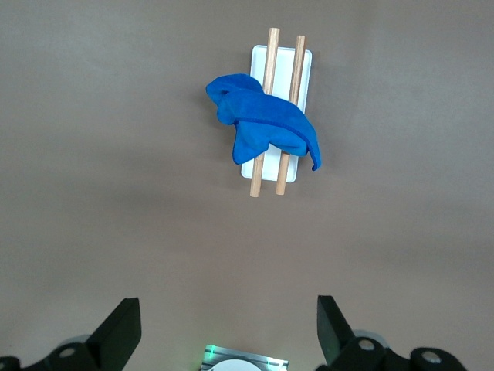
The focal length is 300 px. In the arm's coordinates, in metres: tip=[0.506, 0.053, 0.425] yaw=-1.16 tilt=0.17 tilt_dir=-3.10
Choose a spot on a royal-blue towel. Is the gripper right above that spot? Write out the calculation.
Royal-blue towel: pixel (265, 119)
Spot straight below the gripper: (254, 181)
Gap right in the image ≈ 0.017 m
Gap up in the image ≈ 0.092 m
Image right, in the arm's axes = (cos(yaw), sin(yaw)) = (cos(-1.16), sin(-1.16)) = (0.399, -0.917)
Image up, in the arm's axes = (-sin(yaw), cos(yaw)) = (0.917, 0.399)
Move = gap right * image right + gap up * image up = 0.017 * (0.399, -0.917) + 0.092 * (0.917, 0.399) = (0.091, 0.021) m
Goal = tip + move = (0.506, 0.053) + (0.091, 0.021) = (0.597, 0.074) m
Length of the move = sqrt(0.091^2 + 0.021^2) = 0.093 m
Lined up (within 0.02 m)? 0.093 >= 0.02, so no
